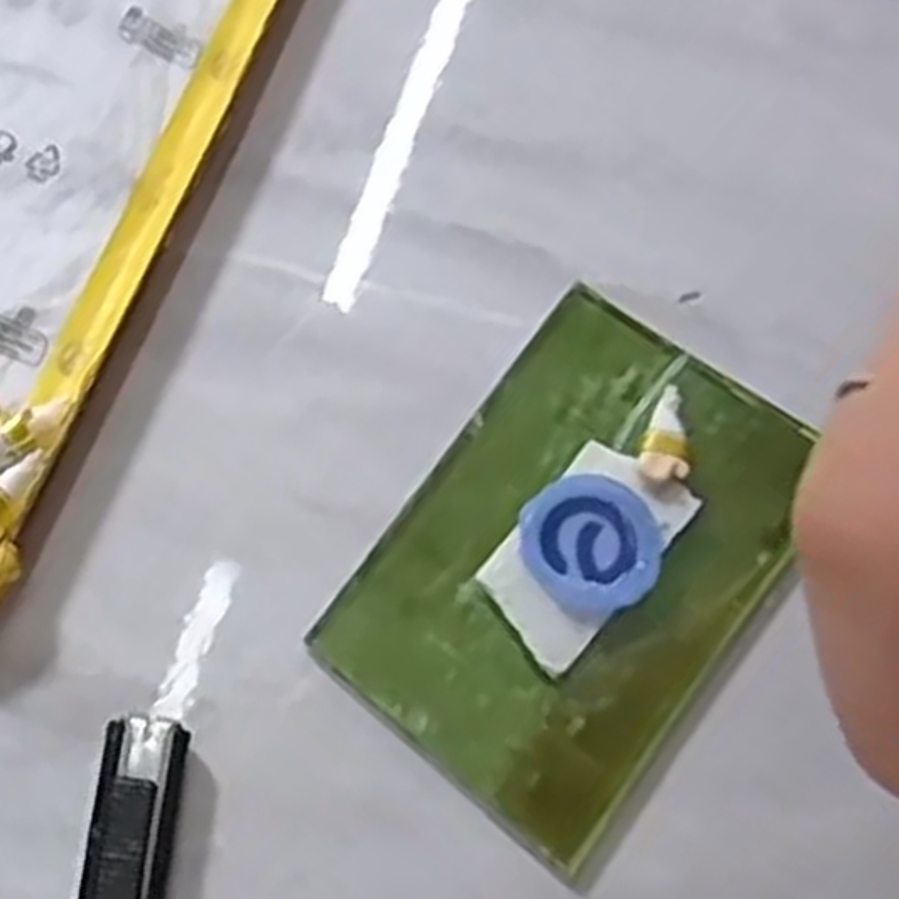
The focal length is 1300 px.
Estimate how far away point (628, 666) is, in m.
0.253
